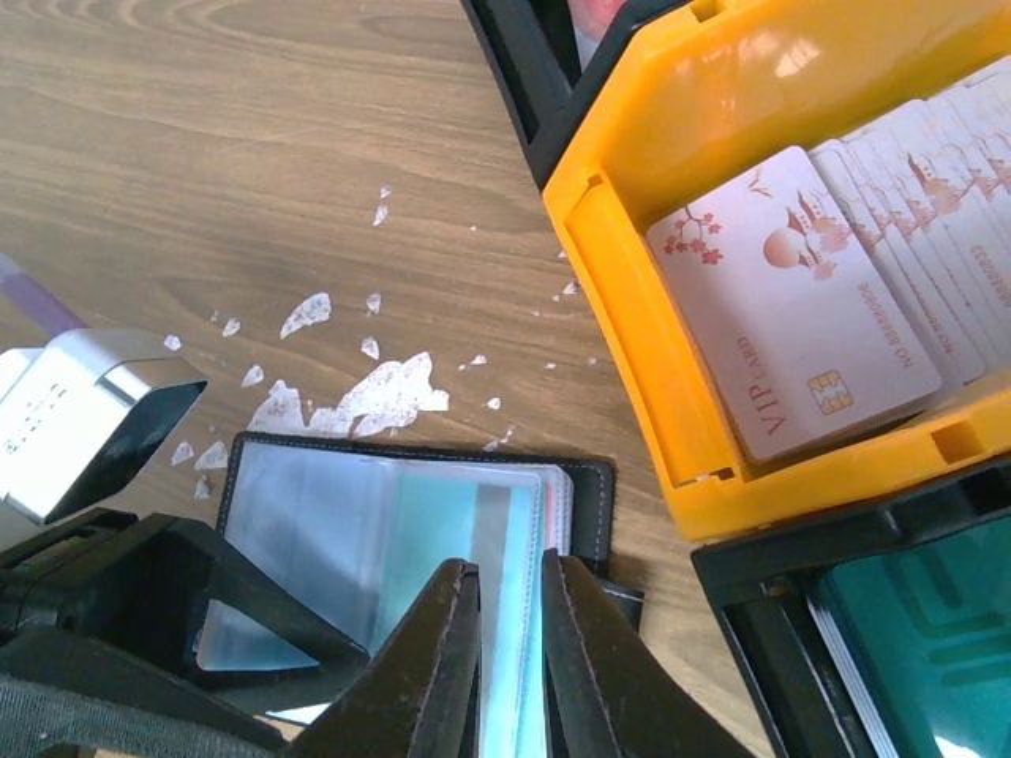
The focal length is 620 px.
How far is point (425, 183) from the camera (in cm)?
25.7
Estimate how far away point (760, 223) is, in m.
0.193
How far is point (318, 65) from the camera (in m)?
0.289
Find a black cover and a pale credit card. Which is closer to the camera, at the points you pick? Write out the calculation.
Black cover: pixel (591, 474), depth ≈ 20.9 cm
Pale credit card: pixel (809, 346), depth ≈ 18.2 cm
Compare the depths: 18.2 < 20.9
Closer to the camera: pale credit card
